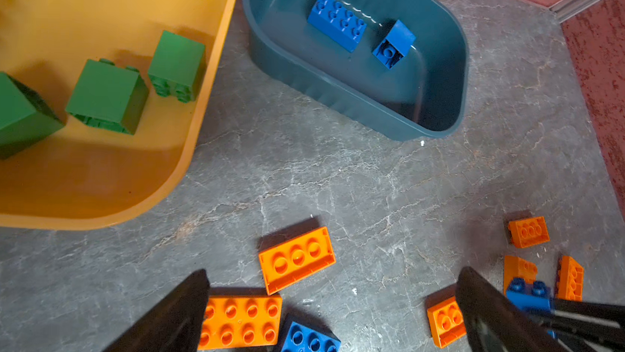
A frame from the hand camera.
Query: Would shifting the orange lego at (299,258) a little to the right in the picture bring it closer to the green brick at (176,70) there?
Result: no
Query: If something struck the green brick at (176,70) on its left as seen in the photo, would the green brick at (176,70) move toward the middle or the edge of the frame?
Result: the middle
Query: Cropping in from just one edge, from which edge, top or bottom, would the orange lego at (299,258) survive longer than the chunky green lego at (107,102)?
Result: top
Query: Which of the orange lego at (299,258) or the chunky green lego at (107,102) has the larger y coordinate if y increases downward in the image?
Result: the orange lego
